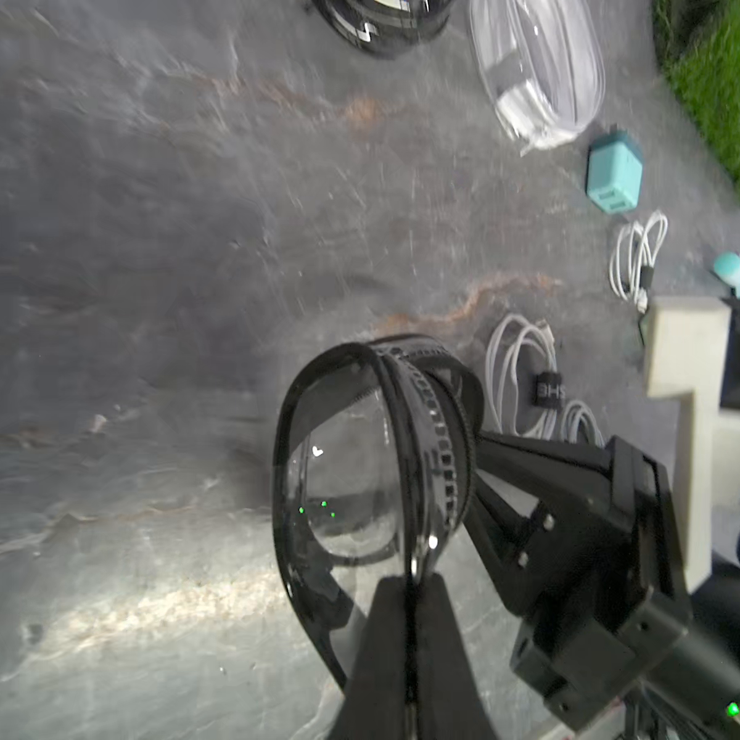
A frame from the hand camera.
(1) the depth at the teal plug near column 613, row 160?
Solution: ~32.0 centimeters
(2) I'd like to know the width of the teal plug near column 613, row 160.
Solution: ~4.3 centimeters
